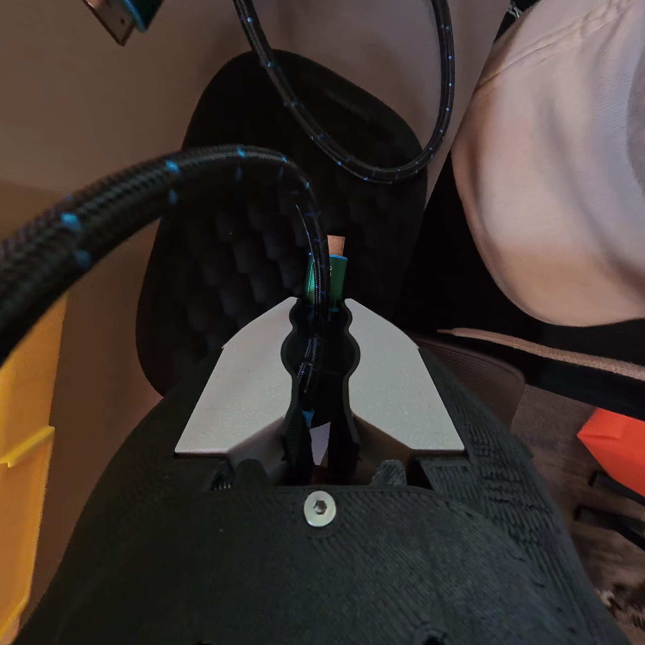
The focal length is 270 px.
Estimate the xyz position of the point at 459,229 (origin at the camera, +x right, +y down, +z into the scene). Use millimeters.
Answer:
(121, -82, 238)

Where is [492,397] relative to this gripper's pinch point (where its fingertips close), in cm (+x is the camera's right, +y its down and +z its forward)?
(16.2, 8.0, 11.2)

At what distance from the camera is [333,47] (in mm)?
144

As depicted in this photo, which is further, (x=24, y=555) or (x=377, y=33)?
(x=377, y=33)

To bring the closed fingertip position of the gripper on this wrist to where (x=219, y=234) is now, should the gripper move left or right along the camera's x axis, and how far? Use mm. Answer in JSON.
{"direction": "left", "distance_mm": 47}

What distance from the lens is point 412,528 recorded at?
4.7cm

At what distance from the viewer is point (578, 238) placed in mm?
172

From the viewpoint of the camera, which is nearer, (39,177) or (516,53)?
(39,177)

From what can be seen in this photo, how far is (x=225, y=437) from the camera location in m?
0.07

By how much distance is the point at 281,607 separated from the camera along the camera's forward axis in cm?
3.9

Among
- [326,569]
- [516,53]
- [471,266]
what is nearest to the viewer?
[326,569]

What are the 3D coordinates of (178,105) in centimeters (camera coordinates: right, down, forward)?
(-6.9, -10.4, 13.0)

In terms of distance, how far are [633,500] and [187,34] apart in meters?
2.14

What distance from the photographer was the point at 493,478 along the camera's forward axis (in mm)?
57

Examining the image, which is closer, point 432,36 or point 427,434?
point 427,434

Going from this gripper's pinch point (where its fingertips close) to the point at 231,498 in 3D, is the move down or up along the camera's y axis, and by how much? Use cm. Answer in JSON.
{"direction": "down", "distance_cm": 4.3}

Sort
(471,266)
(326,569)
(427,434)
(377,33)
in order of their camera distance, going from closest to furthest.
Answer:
(326,569), (427,434), (377,33), (471,266)

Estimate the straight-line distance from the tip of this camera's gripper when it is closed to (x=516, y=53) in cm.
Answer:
20.9

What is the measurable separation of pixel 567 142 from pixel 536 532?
0.690ft

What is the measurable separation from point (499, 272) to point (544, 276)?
0.103 feet

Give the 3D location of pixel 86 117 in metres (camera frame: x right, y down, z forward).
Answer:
(-0.106, -0.092, 0.122)

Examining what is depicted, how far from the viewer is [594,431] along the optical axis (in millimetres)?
1202

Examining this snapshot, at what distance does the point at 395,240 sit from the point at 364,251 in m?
0.02

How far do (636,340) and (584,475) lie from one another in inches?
63.88

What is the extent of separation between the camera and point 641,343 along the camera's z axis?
0.21 metres

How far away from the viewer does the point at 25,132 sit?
0.12m

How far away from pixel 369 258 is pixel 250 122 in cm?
8.5
